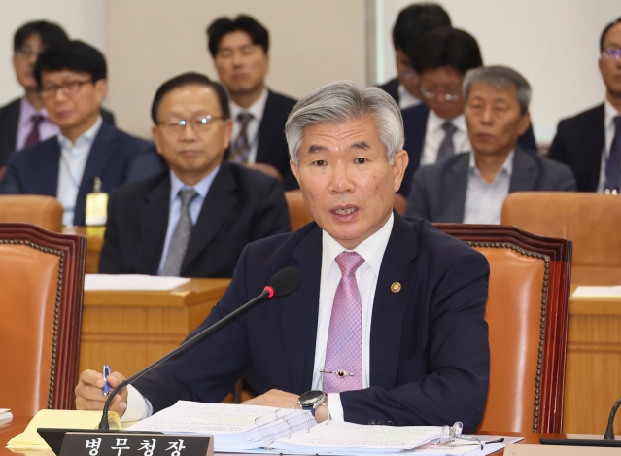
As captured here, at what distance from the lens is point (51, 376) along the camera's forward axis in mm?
3965

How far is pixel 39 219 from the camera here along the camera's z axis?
6348 mm

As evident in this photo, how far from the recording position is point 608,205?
18.5ft

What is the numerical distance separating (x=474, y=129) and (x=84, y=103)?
228 centimetres

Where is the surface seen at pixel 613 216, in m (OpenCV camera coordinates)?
(0.91, -0.04, 5.63)

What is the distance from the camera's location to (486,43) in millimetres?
11555

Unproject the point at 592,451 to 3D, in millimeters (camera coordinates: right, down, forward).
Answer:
(395, 313, 2627)

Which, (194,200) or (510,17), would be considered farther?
(510,17)

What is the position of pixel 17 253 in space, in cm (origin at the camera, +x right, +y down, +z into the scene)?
(-63, 5, 407)

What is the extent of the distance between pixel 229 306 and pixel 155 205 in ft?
10.7

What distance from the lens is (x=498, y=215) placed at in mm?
7859

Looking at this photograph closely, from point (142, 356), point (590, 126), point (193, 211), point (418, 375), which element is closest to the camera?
point (418, 375)

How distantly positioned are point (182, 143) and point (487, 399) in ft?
12.6

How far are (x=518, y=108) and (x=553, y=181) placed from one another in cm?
60

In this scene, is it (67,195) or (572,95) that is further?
(572,95)

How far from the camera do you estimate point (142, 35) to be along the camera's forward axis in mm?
11704

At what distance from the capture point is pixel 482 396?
3.33 m

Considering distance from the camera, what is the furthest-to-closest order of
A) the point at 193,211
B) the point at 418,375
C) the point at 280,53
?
the point at 280,53
the point at 193,211
the point at 418,375

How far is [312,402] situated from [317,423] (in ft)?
0.21

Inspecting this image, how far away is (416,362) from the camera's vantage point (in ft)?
11.8

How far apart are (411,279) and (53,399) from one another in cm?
82

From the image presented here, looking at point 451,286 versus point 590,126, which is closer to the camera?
point 451,286

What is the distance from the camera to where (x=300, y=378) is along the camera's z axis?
368cm
